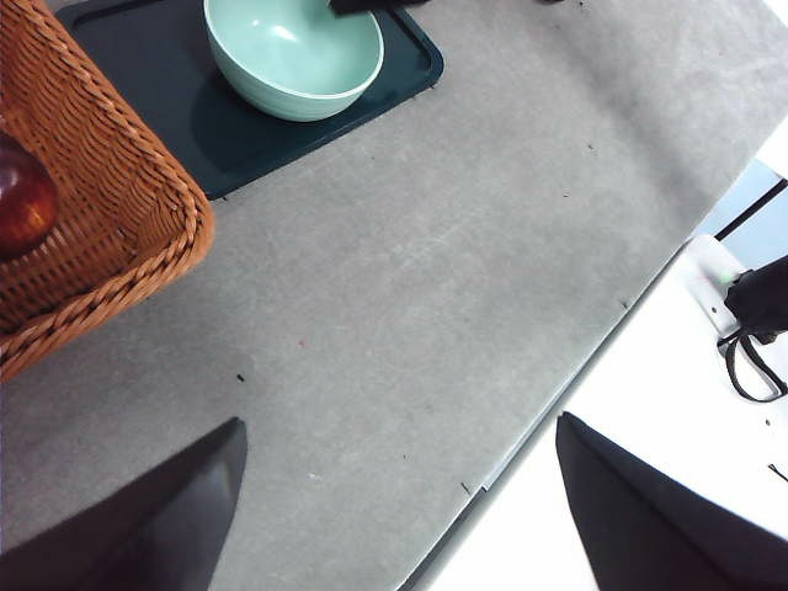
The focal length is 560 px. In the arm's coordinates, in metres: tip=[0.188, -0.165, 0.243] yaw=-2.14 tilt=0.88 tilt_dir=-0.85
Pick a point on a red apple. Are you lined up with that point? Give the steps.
Red apple: at (28, 193)
Spot straight below the gripper: (278, 525)
Offset right in the picture ≈ -0.142 m
Offset up in the picture ≈ 0.138 m
Picture right, in the arm's axes = (cos(yaw), sin(yaw)) = (cos(-2.14), sin(-2.14)) = (-0.539, -0.842)
Picture up, in the arm's axes = (-sin(yaw), cos(yaw)) = (0.842, -0.539)
Move = offset right × picture right + offset up × picture up = -0.142 × (-0.539, -0.842) + 0.138 × (0.842, -0.539) = (0.193, 0.045) m
Target = tip + move = (0.188, -0.165) + (0.193, 0.045) = (0.381, -0.120) m
Length of the move = √(0.193² + 0.045²) = 0.198 m
Lined up (within 0.02 m)? 0.198 ≥ 0.02, so no
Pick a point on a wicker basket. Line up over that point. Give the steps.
Wicker basket: at (136, 222)
Spot straight below the gripper: (278, 525)
Offset right in the picture ≈ -0.101 m
Offset up in the picture ≈ 0.156 m
Picture right, in the arm's axes = (cos(yaw), sin(yaw)) = (cos(-2.14), sin(-2.14)) = (-0.539, -0.842)
Picture up, in the arm's axes = (-sin(yaw), cos(yaw)) = (0.842, -0.539)
Move = offset right × picture right + offset up × picture up = -0.101 × (-0.539, -0.842) + 0.156 × (0.842, -0.539) = (0.186, 0.001) m
Target = tip + move = (0.188, -0.165) + (0.186, 0.001) = (0.374, -0.164) m
Length of the move = √(0.186² + 0.001²) = 0.186 m
Lined up before moving (within 0.02 m)? 0.186 ≥ 0.02, so no
